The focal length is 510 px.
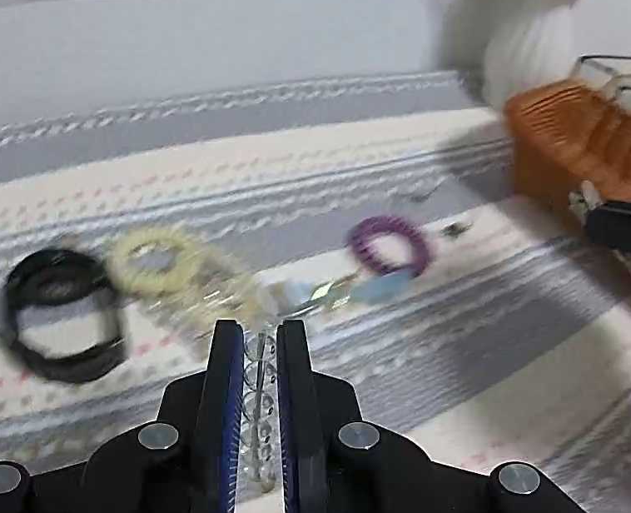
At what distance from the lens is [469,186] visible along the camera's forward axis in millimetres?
400

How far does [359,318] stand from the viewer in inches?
11.36

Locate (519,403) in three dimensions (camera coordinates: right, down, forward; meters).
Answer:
(0.114, 0.083, 0.262)

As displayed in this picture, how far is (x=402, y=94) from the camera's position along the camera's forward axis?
1.553 feet

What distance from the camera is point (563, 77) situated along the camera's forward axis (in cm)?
45.2

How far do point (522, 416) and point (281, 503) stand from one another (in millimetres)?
136

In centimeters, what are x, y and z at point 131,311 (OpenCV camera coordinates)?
(-9.9, 3.1, 26.4)

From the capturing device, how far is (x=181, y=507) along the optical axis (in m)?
0.07

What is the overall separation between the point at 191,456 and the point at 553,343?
10.85 inches

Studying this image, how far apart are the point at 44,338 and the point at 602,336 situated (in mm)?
340

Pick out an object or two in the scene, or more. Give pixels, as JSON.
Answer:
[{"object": "clear bead bracelet", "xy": [259, 410]}]

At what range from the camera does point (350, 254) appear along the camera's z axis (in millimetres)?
325

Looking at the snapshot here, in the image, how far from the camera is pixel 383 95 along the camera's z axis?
46.6 cm

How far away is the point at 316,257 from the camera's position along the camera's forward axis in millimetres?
319

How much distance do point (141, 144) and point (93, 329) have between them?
157 millimetres

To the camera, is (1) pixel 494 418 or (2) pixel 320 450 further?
(1) pixel 494 418

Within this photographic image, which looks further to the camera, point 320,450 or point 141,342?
point 141,342
